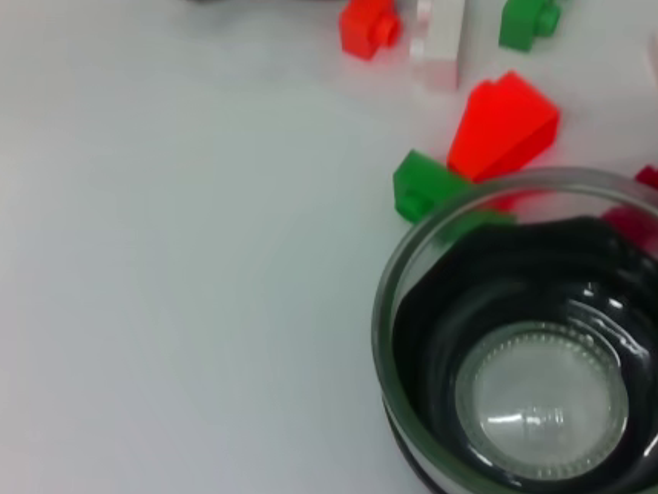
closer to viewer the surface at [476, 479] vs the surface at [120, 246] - the surface at [476, 479]
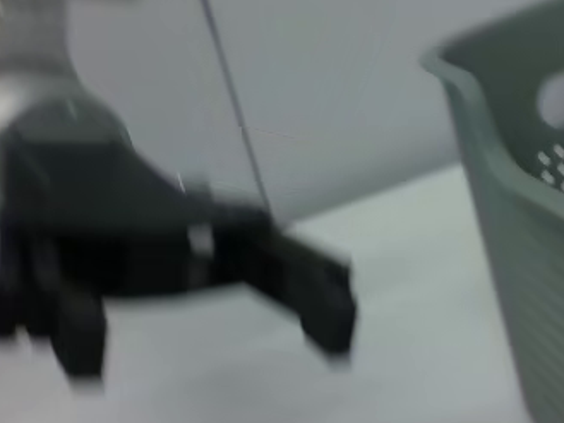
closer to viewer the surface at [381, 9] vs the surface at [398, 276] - the surface at [398, 276]
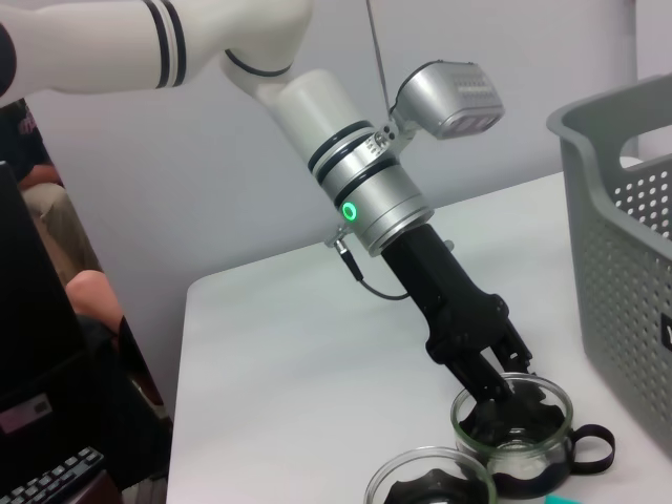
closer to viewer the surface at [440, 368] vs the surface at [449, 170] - the surface at [440, 368]
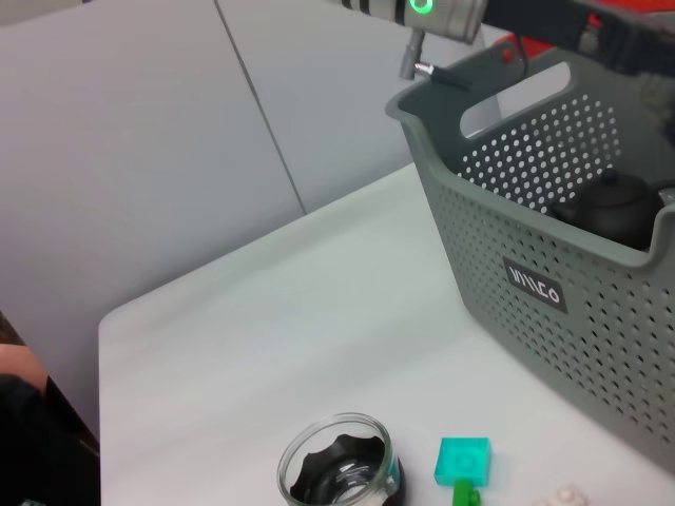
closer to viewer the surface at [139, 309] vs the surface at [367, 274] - the surface at [367, 274]
